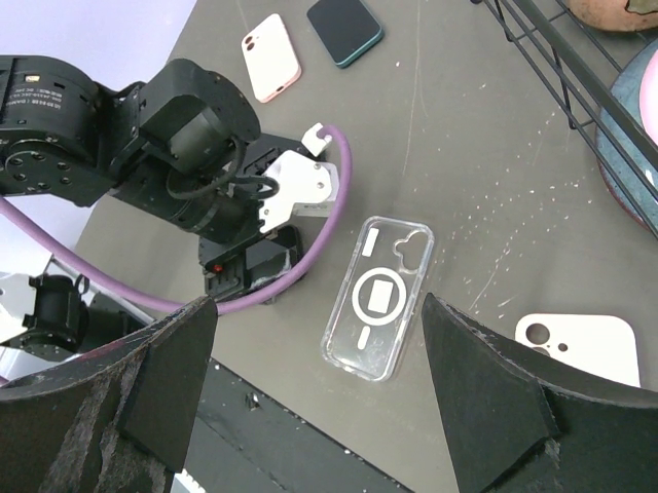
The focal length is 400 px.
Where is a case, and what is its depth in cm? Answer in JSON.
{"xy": [377, 297], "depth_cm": 38.9}
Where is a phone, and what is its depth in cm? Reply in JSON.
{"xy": [272, 66], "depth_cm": 57.7}
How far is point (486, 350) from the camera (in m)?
0.09
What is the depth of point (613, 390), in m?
0.07
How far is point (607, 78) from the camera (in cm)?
34.5
